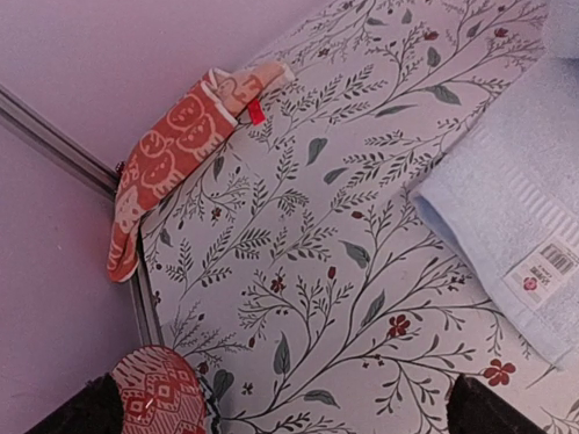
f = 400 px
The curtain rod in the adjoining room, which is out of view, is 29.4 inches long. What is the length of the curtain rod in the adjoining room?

The curtain rod is 29.4 inches long.

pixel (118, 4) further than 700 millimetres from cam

no

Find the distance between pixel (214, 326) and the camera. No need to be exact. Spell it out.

three hundred thirty millimetres

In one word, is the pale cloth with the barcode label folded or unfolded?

Folded

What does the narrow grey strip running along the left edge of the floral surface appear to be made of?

Metal

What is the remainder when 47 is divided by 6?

The remainder is 5.

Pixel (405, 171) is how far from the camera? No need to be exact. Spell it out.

three hundred eight millimetres

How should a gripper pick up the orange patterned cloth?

It should pinch the cloth gently near its middle and lift it slowly so that it does not slip.

